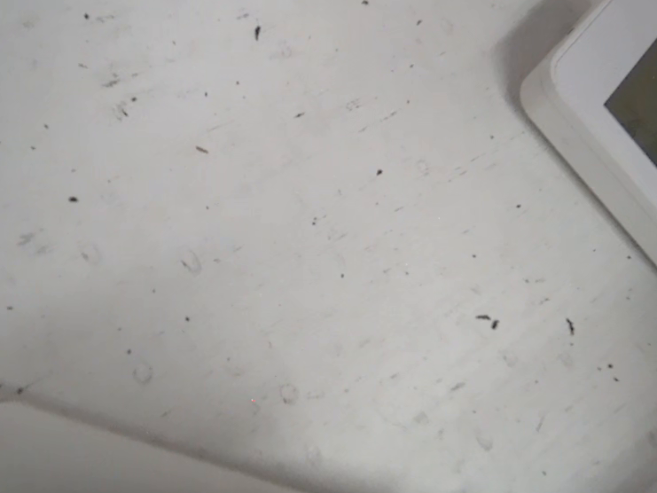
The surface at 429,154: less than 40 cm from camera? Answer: yes
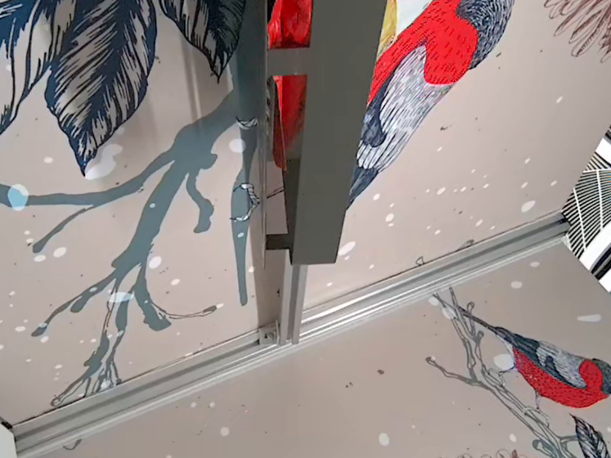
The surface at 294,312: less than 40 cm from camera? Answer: no
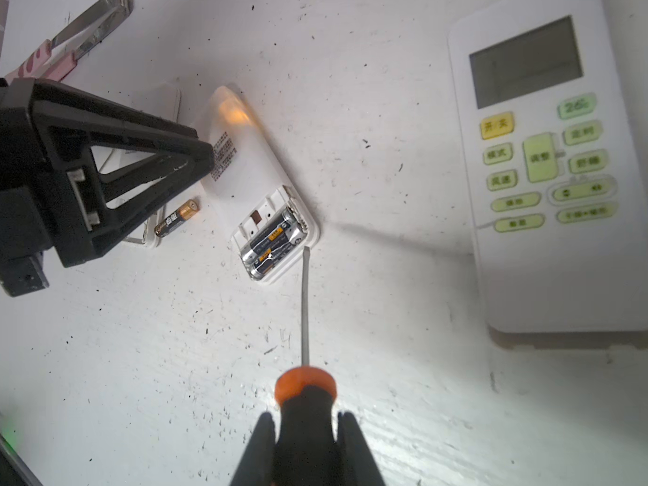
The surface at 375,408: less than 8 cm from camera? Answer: no
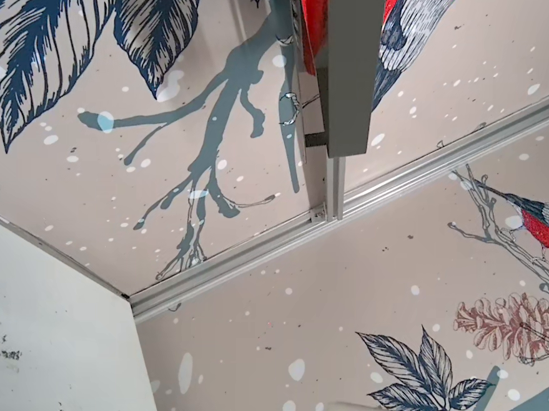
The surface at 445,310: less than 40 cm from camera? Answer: no
